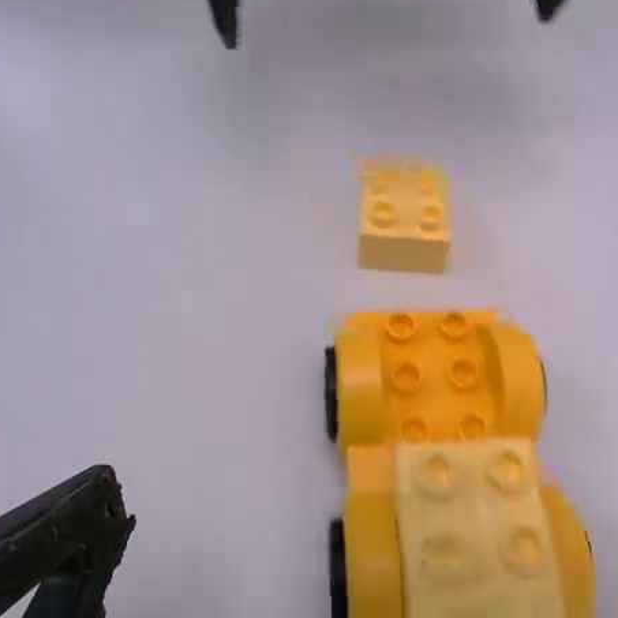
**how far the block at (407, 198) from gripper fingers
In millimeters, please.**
119

